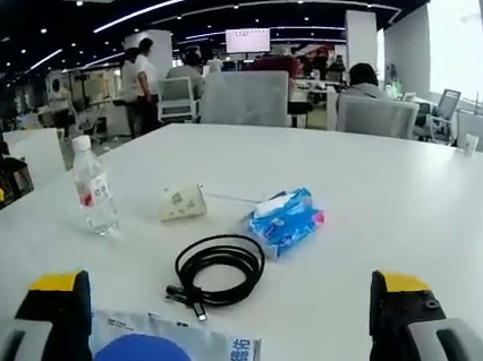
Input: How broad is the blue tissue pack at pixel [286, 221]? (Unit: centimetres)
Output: 8.1 cm.
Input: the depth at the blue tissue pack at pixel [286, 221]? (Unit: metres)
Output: 0.354 m.
